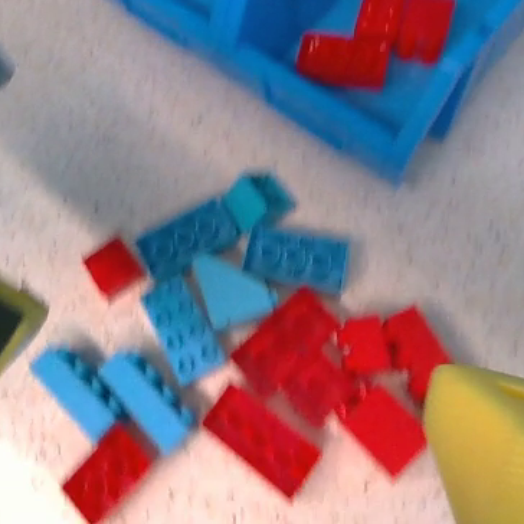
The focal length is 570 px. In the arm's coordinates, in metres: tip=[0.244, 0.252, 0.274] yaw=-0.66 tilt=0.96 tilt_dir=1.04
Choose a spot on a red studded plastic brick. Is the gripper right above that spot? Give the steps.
Red studded plastic brick: pixel (272, 448)
Going straight down, the gripper lands at: (277, 453)
Error right in the image: about -0.002 m
Error up in the image: about 0.003 m
Image right, in the arm's axes = (cos(yaw), sin(yaw)) = (cos(-0.66), sin(-0.66)) = (0.790, -0.613)
Image up, in the arm's axes = (-sin(yaw), cos(yaw)) = (0.613, 0.790)
Move = error right * image right + error up * image up = -0.002 * (0.790, -0.613) + 0.003 * (0.613, 0.790) = (0.000, 0.004) m
New position = tip + move = (0.244, 0.252) + (0.000, 0.004) = (0.244, 0.256) m
Distance to move = sqrt(0.000^2 + 0.004^2) = 0.004 m
Lined up (within 0.02 m)? 0.004 < 0.02, so yes
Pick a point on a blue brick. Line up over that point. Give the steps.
Blue brick: pixel (301, 258)
Going straight down, the gripper lands at: (277, 453)
Error right in the image: about 0.024 m
Error up in the image: about 0.113 m
Image right, in the arm's axes = (cos(yaw), sin(yaw)) = (cos(-0.66), sin(-0.66)) = (0.790, -0.613)
Image up, in the arm's axes = (-sin(yaw), cos(yaw)) = (0.613, 0.790)
Move = error right * image right + error up * image up = 0.024 * (0.790, -0.613) + 0.113 * (0.613, 0.790) = (0.088, 0.075) m
New position = tip + move = (0.244, 0.252) + (0.088, 0.075) = (0.332, 0.327) m
Distance to move = sqrt(0.088^2 + 0.075^2) = 0.116 m
Lined up already (within 0.02 m)? 0.116 >= 0.02, so no
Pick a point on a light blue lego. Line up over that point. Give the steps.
Light blue lego: pixel (150, 402)
Going straight down, the gripper lands at: (277, 453)
Error right in the image: about -0.070 m
Error up in the image: about 0.028 m
Image right, in the arm's axes = (cos(yaw), sin(yaw)) = (cos(-0.66), sin(-0.66)) = (0.790, -0.613)
Image up, in the arm's axes = (-sin(yaw), cos(yaw)) = (0.613, 0.790)
Move = error right * image right + error up * image up = -0.070 * (0.790, -0.613) + 0.028 * (0.613, 0.790) = (-0.038, 0.065) m
New position = tip + move = (0.244, 0.252) + (-0.038, 0.065) = (0.206, 0.317) m
Distance to move = sqrt((-0.038)^2 + 0.065^2) = 0.075 m
Lined up already (within 0.02 m)? 0.075 >= 0.02, so no
